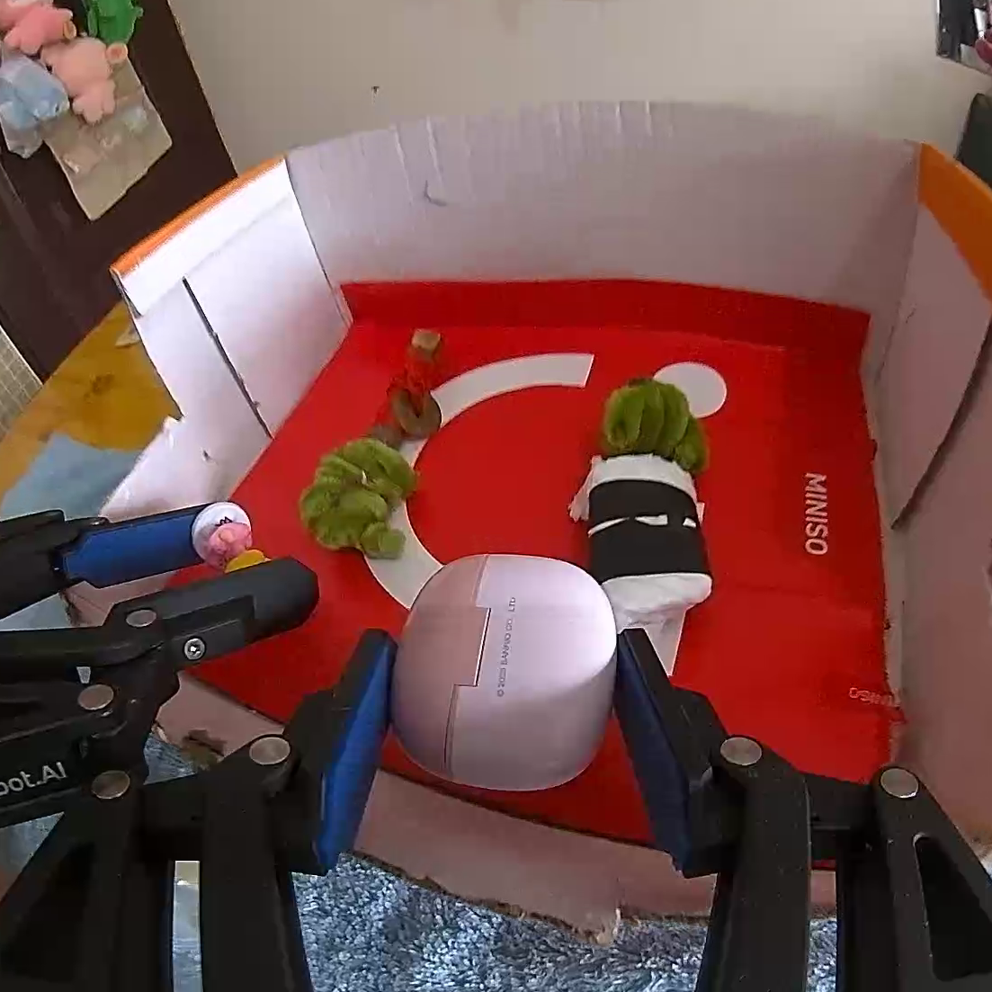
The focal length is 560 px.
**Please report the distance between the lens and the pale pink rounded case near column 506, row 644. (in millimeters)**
Approx. 91mm

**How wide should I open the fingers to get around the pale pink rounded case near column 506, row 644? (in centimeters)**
Approx. 3.9cm

